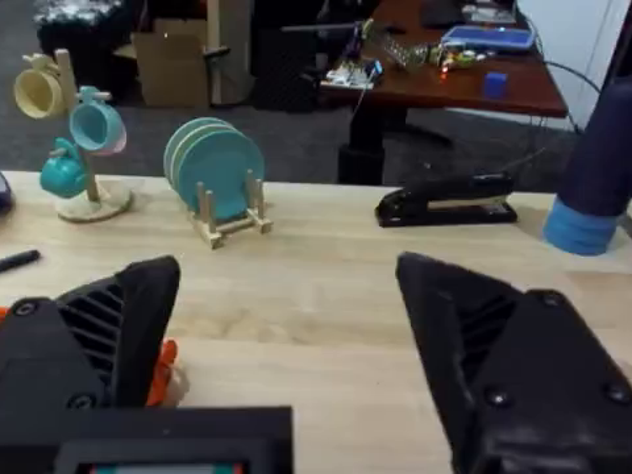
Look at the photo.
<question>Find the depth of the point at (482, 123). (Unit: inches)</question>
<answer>Looks like 123.6 inches.</answer>
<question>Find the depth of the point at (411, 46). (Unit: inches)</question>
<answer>Looks like 66.7 inches.</answer>
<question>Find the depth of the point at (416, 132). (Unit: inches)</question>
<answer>Looks like 117.6 inches.</answer>
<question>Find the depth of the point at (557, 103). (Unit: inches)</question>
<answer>Looks like 52.4 inches.</answer>
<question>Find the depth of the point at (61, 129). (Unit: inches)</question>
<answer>Looks like 114.4 inches.</answer>
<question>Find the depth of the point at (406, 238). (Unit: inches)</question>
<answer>Looks like 24.2 inches.</answer>
